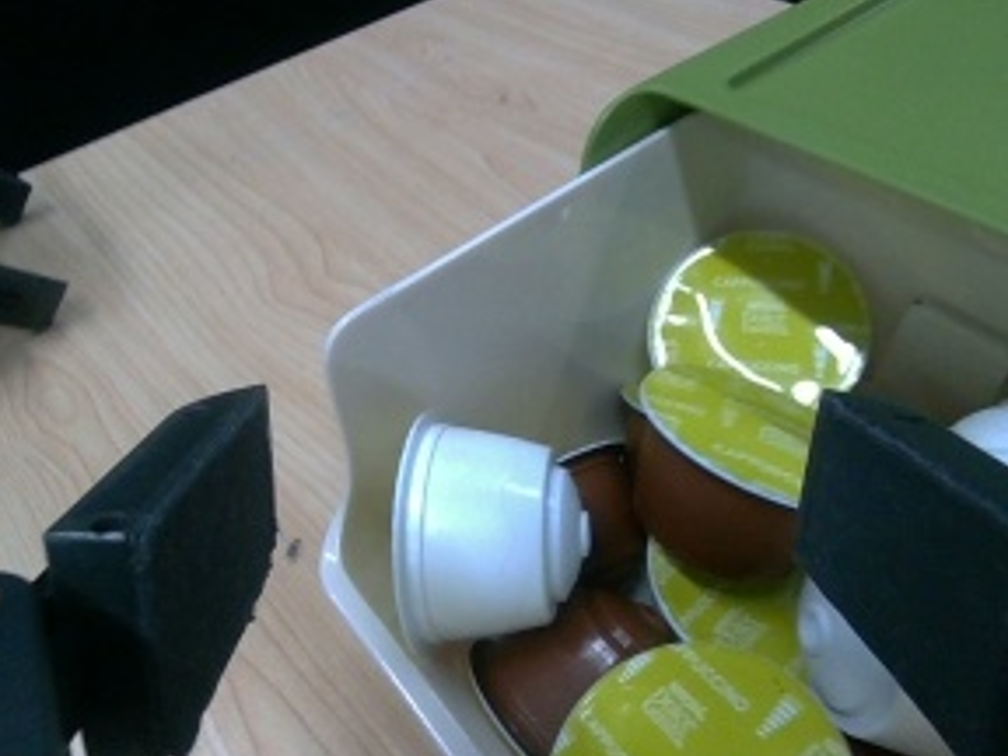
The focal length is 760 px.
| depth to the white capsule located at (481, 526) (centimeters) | 15 |
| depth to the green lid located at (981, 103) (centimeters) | 16 |
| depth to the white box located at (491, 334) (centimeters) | 17 |
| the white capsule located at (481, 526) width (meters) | 0.04 |
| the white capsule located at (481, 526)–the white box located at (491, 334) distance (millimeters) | 44 |
